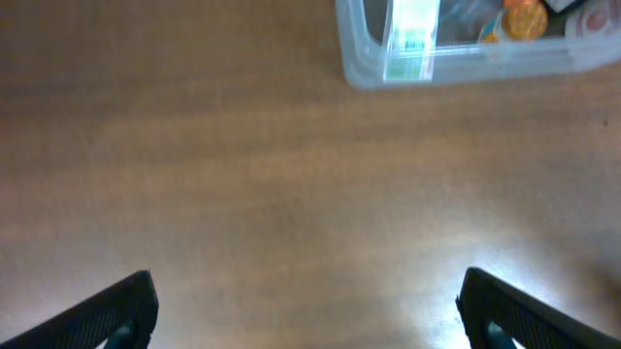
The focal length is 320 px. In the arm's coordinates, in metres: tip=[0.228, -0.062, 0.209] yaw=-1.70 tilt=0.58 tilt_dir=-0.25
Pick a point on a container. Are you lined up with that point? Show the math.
Container: at (395, 61)
Where the gripper would land: (293, 235)
Offset right in the picture: about 0.079 m
Offset up in the picture: about 0.144 m
Picture right, in the arm's axes = (cos(yaw), sin(yaw)) = (cos(-1.70), sin(-1.70)) = (-0.129, -0.992)
Picture up, in the arm's axes = (-sin(yaw), cos(yaw)) = (0.992, -0.129)
Move = offset right * picture right + offset up * picture up = 0.079 * (-0.129, -0.992) + 0.144 * (0.992, -0.129) = (0.133, -0.097) m
Target = tip + move = (0.228, -0.062) + (0.133, -0.097) = (0.361, -0.159) m
Length of the move = sqrt(0.133^2 + (-0.097)^2) = 0.165 m
Lined up (within 0.02 m)? 0.165 >= 0.02, so no
